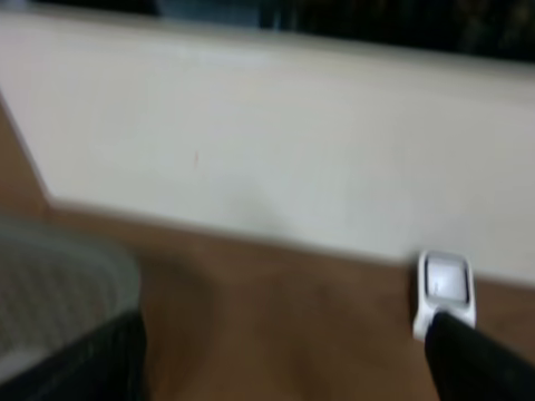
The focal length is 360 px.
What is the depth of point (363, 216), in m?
0.66
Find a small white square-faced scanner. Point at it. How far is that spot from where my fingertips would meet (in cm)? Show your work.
Where the fingertips would meet: at (279, 328), depth ≈ 9.5 cm
Small white square-faced scanner: at (445, 277), depth ≈ 59.8 cm
Forward = object depth − fingertip depth = 59.8 − 9.5 = 50.3 cm
Right of the fingertips ≈ 26.9 cm
Down from the fingertips ≈ 9.4 cm
Straight-line distance = √(forward² + right² + down²) = √(50.3² + 26.9² + 9.4²) = 57.8 cm
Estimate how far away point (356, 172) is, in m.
0.60
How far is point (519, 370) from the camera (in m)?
0.06
